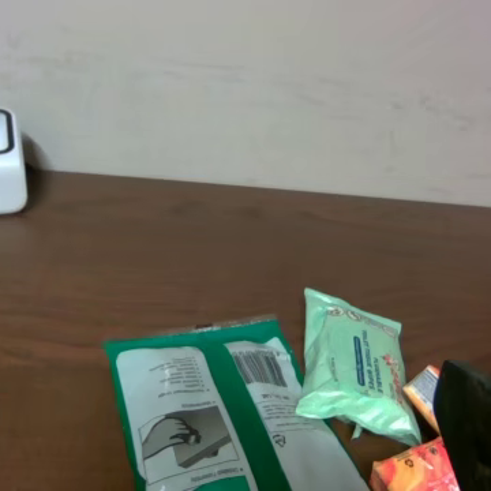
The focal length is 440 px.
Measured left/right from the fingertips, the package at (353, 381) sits 94 mm to the right.
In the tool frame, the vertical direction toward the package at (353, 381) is down.
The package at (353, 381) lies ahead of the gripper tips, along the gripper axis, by 145 mm.
